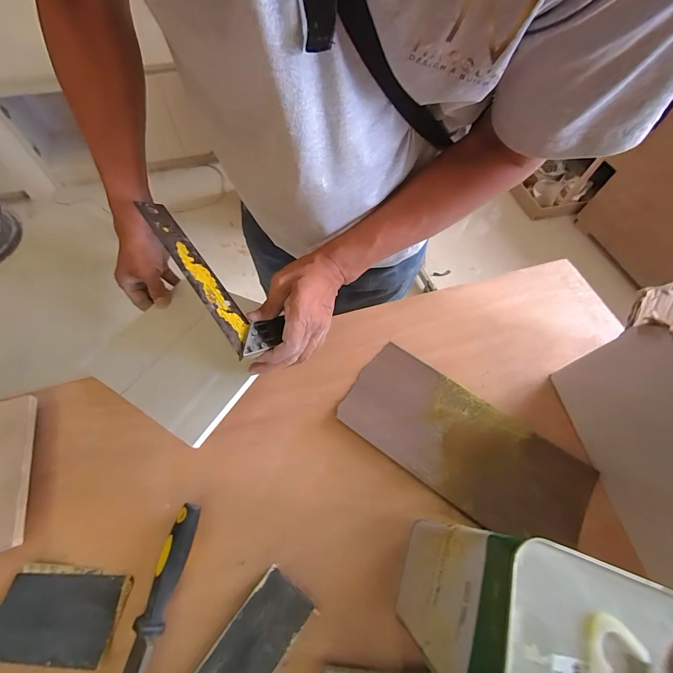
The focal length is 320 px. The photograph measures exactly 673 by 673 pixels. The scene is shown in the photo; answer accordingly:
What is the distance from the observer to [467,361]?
1.607ft

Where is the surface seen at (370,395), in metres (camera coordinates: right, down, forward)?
(0.048, 0.084, 0.450)

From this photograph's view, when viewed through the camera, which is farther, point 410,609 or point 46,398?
point 46,398

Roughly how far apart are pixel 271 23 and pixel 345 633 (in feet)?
1.707

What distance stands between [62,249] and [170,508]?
6.269 ft

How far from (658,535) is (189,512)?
0.511 m

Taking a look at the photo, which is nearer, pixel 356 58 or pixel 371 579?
pixel 356 58

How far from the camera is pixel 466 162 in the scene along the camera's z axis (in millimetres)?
333

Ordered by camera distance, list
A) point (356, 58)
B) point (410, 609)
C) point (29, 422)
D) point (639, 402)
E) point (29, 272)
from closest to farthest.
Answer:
1. point (356, 58)
2. point (410, 609)
3. point (639, 402)
4. point (29, 422)
5. point (29, 272)

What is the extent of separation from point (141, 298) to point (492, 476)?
1.885 feet

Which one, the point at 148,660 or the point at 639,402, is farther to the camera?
the point at 639,402

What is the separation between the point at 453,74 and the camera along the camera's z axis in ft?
0.720

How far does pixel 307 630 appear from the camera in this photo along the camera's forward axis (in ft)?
1.058

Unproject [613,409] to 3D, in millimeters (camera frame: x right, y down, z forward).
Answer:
(337, 89, 386)

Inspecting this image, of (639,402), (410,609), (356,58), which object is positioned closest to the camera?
(356,58)

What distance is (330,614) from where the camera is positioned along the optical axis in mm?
335

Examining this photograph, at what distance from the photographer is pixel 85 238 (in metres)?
1.743

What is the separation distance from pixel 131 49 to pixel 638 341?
0.658 m

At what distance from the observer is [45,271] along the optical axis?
63.14 inches

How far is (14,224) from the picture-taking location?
1.563m

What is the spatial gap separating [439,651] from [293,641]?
0.167m

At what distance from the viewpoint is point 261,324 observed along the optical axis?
0.379 m

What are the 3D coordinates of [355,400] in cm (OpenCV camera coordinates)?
(2.6, 9.0, 44.6)
